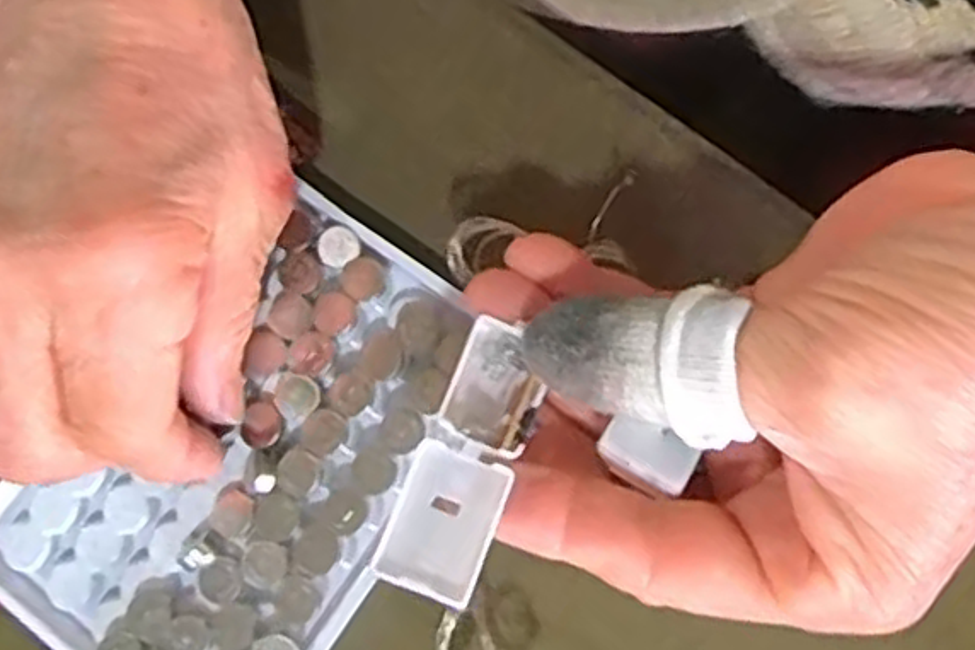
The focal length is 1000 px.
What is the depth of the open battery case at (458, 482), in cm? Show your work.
Opposite edges: (518, 325), (413, 593)
Physical span: about 5.7 cm
Span in the image = sqrt((518 - 413)^2 + (593 - 325)^2) = 288 px
Distance = focal length * physical span / span in the image = 1000 * 5.7 / 288 = 19.8 cm
